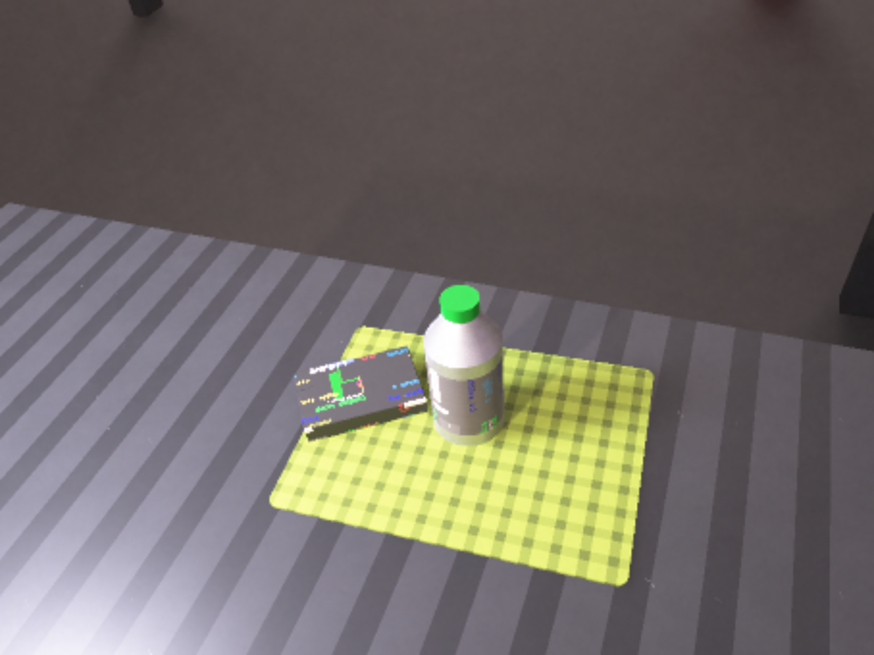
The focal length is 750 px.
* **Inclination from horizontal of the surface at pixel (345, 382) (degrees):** 0
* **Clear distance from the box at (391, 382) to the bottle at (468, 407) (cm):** 0.6
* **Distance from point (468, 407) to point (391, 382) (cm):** 9.9
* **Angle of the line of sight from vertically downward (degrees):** 46
